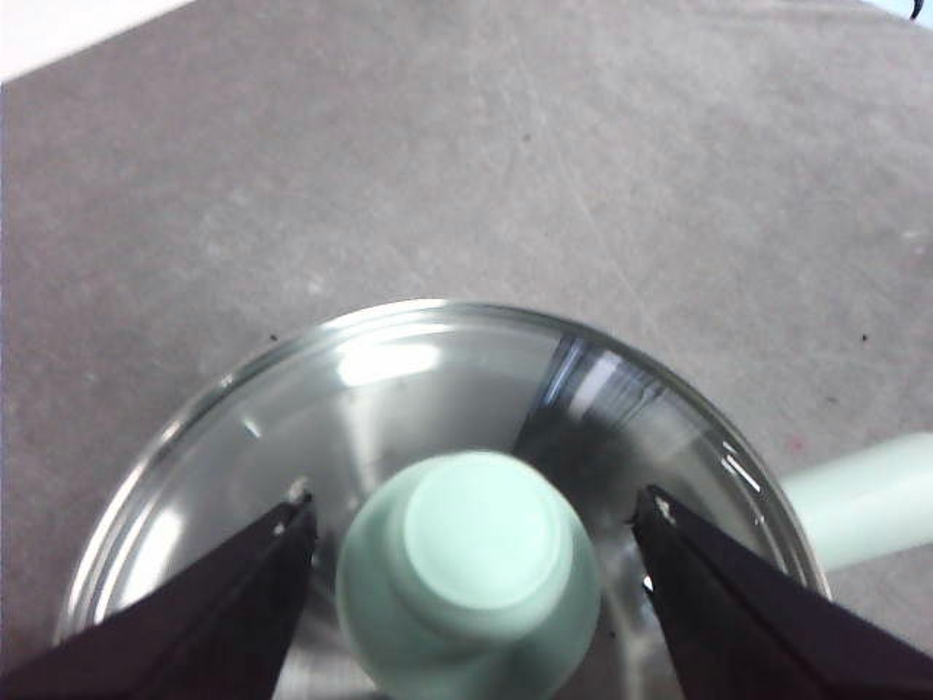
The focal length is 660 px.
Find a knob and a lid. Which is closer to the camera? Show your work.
Knob: at (475, 568), depth ≈ 10.4 cm
Lid: at (423, 379), depth ≈ 17.8 cm
Compare the depths: 10.4 < 17.8
Closer to the camera: knob
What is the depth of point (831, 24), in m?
0.569
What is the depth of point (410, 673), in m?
0.112
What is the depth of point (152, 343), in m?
0.338
